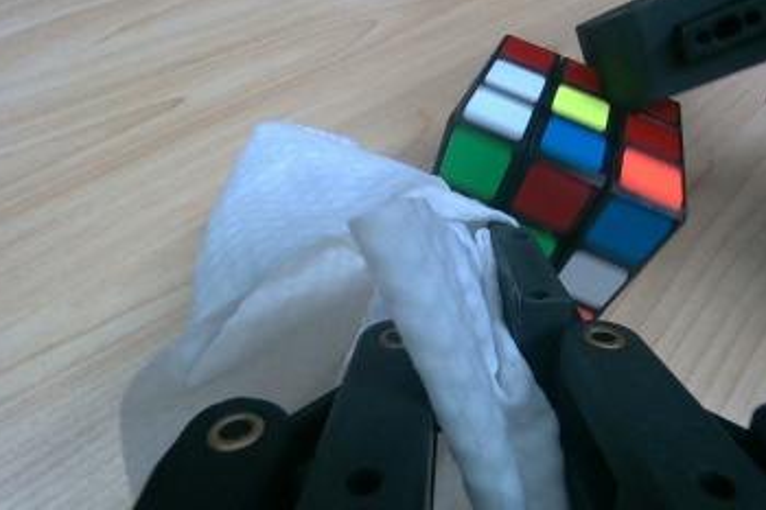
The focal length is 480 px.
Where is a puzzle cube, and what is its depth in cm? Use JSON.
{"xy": [570, 160], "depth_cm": 10.8}
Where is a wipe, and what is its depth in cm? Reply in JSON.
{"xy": [287, 296], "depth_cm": 9.7}
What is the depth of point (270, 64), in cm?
19.8
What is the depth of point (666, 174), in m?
0.11
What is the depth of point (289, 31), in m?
0.21
